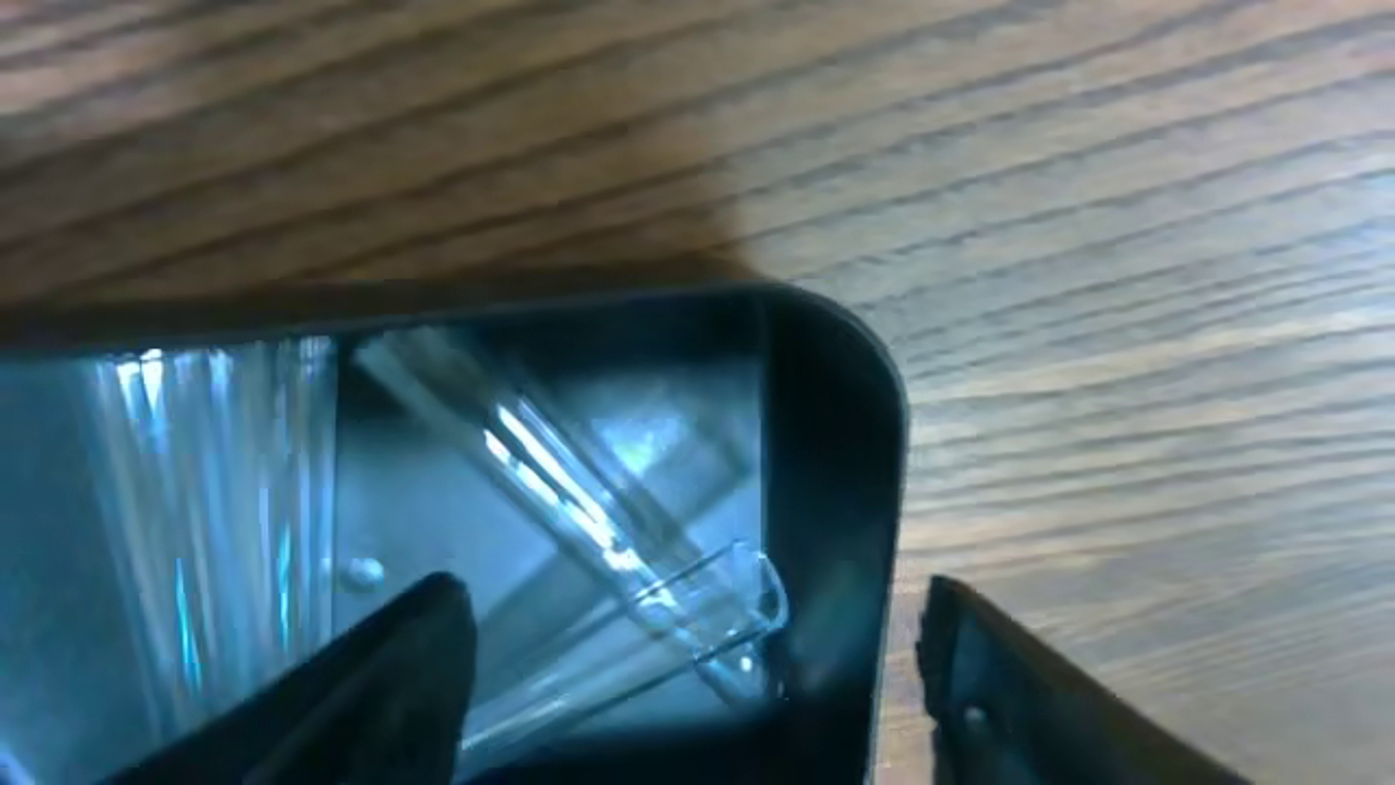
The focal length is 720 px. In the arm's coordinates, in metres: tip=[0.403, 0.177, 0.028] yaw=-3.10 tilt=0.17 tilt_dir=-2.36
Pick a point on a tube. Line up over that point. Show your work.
Tube: pixel (622, 524)
Going straight down, the gripper lands at: (671, 479)
Gap right in the image ≈ -0.009 m
Gap up in the image ≈ -0.010 m
Image right, in the arm's axes = (cos(yaw), sin(yaw)) = (cos(-3.10), sin(-3.10)) = (-0.999, -0.042)
Image up, in the arm's axes = (-sin(yaw), cos(yaw)) = (0.042, -0.999)
Move = gap right × image right + gap up × image up = -0.009 × (-0.999, -0.042) + (-0.010) × (0.042, -0.999) = (0.009, 0.010) m
Goal = tip + move = (0.403, 0.177) + (0.009, 0.010) = (0.412, 0.187) m
Length of the move = √(0.009² + 0.010²) = 0.013 m
Lined up to begin with (within 0.02 m)? 0.013 < 0.02, so yes
